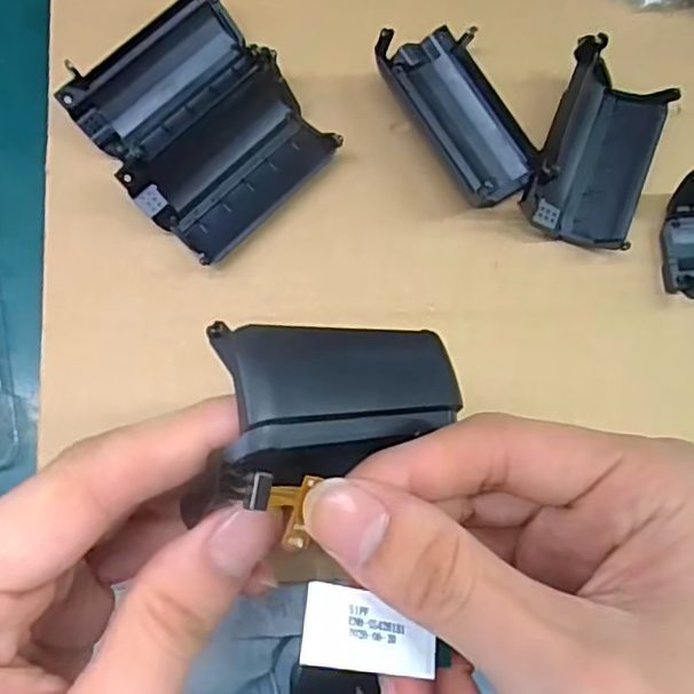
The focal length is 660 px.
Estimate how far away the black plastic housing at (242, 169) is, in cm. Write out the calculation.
Opposite edges: (155, 223), (297, 102)
Physical span ≈ 7.0 cm
Span in pixels = √((297 − 155)² + (223 − 102)²) = 187 px
Depth = focal length × physical span / span in pixels = 660 × 7.0 / 187 = 24.7 cm
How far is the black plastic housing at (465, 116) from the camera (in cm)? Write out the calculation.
Opposite edges: (390, 28), (480, 206)
Physical span ≈ 8.0 cm
Span in pixels = √((480 − 390)² + (206 − 28)²) = 199 px
Depth = focal length × physical span / span in pixels = 660 × 8.0 / 199 = 26.5 cm
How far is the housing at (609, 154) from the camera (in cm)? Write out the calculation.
Opposite edges: (606, 35), (537, 228)
Physical span ≈ 7.9 cm
Span in pixels = √((606 − 537)² + (228 − 35)²) = 205 px
Depth = focal length × physical span / span in pixels = 660 × 7.9 / 205 = 25.4 cm
